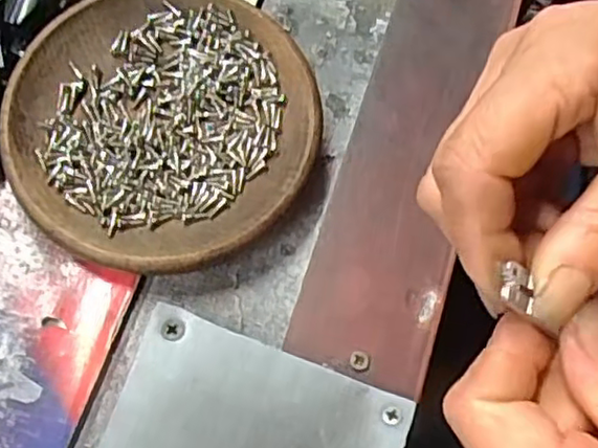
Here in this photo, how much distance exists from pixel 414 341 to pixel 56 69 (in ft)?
0.556

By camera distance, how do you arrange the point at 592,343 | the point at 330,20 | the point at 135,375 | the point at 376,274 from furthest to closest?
1. the point at 330,20
2. the point at 376,274
3. the point at 135,375
4. the point at 592,343

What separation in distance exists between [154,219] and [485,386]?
0.127 meters

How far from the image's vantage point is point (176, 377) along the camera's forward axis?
0.230m

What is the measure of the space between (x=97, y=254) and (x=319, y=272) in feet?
0.263

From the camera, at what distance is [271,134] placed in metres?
0.262

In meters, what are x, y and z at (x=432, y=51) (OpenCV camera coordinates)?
(0.053, -0.069, 0.288)

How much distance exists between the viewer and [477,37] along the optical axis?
0.289 meters

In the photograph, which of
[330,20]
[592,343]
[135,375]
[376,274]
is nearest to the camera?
[592,343]

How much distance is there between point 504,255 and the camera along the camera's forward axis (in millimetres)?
194

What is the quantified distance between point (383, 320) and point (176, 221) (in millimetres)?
83

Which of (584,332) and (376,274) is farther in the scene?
(376,274)

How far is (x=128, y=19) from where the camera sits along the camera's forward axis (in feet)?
0.892

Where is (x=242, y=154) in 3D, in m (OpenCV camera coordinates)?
(-0.021, -0.026, 0.259)

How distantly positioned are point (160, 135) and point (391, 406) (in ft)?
0.424

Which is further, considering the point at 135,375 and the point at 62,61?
the point at 62,61

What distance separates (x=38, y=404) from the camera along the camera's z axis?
23.0 centimetres

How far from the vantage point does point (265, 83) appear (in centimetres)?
26.7

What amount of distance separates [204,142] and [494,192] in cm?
11.7

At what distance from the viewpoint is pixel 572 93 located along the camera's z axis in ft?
0.589

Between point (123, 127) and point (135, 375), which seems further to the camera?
point (123, 127)

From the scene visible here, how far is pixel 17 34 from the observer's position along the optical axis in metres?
0.264

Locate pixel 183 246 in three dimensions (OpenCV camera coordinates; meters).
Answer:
(-0.040, 0.008, 0.239)
